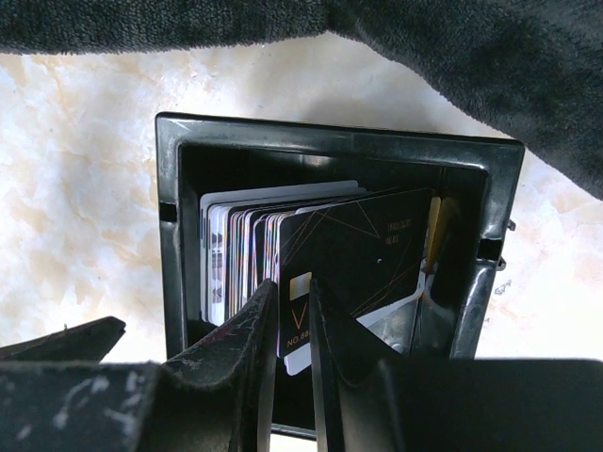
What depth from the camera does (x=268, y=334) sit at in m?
0.10

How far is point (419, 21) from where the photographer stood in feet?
0.42

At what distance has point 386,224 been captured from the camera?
0.546 ft

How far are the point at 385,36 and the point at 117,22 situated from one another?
8.5 cm

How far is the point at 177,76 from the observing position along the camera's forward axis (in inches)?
8.33

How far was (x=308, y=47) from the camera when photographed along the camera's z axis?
7.72 inches

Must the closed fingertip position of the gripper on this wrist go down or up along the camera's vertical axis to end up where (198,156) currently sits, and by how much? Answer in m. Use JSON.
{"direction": "up", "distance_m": 0.046}

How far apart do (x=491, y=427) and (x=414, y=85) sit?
186mm

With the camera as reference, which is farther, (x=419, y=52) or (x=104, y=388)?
(x=419, y=52)

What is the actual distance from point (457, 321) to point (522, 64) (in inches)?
3.66

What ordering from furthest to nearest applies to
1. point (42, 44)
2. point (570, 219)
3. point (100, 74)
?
1. point (100, 74)
2. point (570, 219)
3. point (42, 44)

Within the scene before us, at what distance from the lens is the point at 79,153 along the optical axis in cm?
23.5

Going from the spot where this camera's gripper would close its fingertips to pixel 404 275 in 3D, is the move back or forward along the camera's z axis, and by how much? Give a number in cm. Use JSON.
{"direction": "forward", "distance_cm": 3.4}

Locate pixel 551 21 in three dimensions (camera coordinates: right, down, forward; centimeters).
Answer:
(6.9, -5.7, 11.1)

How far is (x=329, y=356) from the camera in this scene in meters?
0.08

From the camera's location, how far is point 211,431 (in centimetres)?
5.1

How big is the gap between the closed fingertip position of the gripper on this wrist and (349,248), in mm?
25

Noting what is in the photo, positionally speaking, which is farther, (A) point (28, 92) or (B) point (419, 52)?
(A) point (28, 92)

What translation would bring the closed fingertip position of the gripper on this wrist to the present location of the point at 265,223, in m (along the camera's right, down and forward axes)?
(-0.011, -0.022, -0.006)

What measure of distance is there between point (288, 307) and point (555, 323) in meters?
0.16

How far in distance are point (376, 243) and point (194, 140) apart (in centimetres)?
8.0

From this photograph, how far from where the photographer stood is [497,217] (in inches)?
5.31

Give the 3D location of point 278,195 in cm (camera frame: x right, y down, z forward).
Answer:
(-0.9, -1.2, 16.7)

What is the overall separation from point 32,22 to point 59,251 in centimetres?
18.2

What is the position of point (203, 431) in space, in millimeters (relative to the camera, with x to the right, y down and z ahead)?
(-12, 24, 48)

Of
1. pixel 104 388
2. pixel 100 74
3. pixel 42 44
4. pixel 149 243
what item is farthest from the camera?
pixel 149 243

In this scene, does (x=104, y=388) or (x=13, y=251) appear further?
(x=13, y=251)
